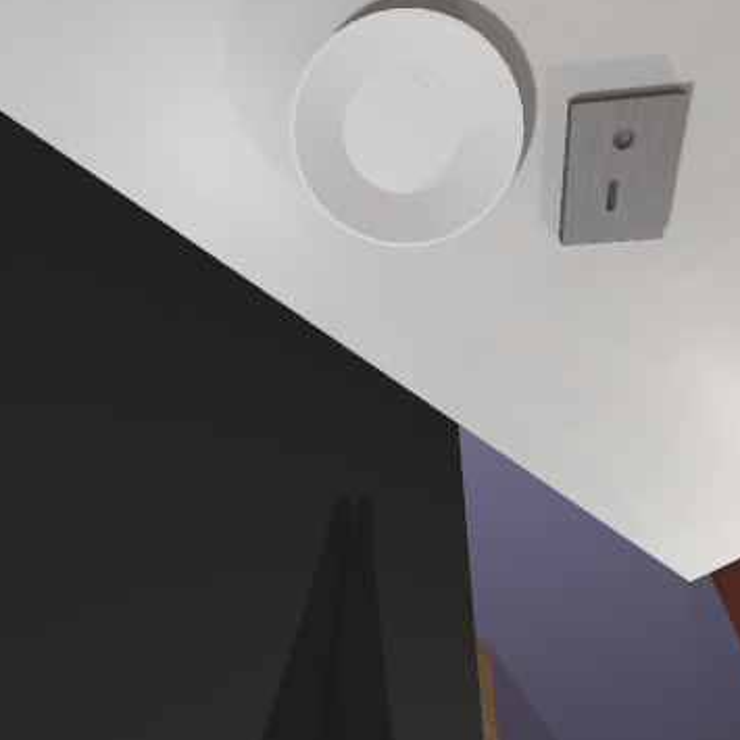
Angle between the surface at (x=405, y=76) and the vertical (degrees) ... 89
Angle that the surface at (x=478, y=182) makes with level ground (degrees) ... 33
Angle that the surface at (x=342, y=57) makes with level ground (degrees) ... 33
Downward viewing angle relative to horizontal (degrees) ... 52
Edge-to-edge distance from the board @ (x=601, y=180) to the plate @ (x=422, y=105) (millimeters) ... 32
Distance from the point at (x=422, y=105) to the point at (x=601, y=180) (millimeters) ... 129
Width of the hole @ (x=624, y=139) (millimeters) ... 13
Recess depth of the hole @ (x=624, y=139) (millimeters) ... 9
